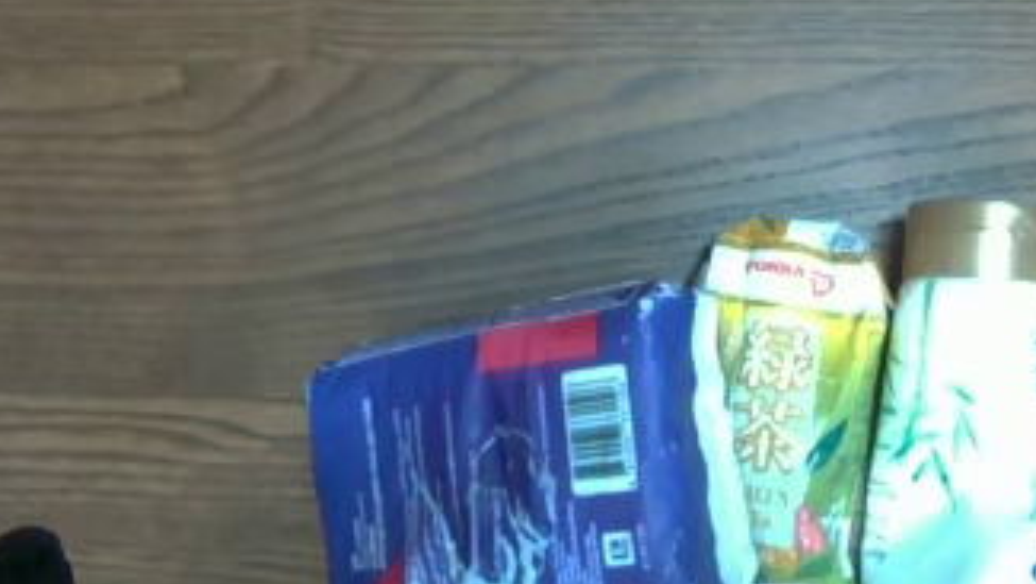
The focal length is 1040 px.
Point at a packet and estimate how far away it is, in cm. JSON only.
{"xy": [543, 566], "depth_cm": 27.4}
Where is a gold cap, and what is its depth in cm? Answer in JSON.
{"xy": [973, 237], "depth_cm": 32.0}
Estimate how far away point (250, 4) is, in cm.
39.1
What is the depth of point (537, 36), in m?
0.383
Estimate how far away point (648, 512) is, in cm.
26.7
